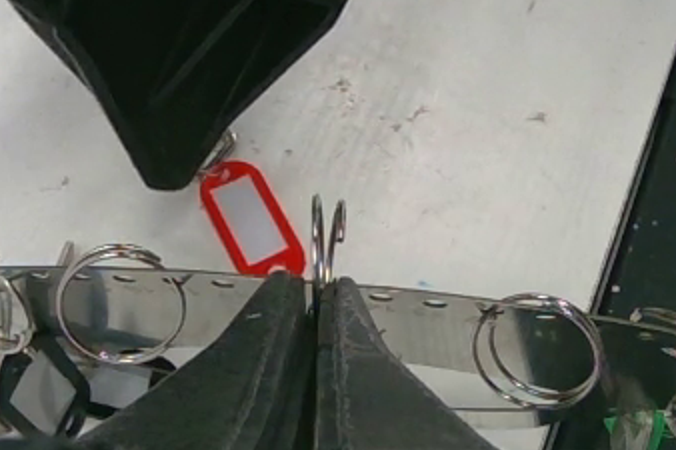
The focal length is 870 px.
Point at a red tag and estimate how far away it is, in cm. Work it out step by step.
Position in the image: (241, 203)
Opposite edges: (220, 240), (280, 208)
Apparent span = sqrt((280 - 220)^2 + (240 - 208)^2) = 68 px
Actual span ≈ 2.2 cm
Depth = focal length * actual span / apparent span = 870 * 2.2 / 68 = 28.1 cm
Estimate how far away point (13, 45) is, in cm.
31.1
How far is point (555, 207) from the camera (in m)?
0.294
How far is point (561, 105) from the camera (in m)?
0.312
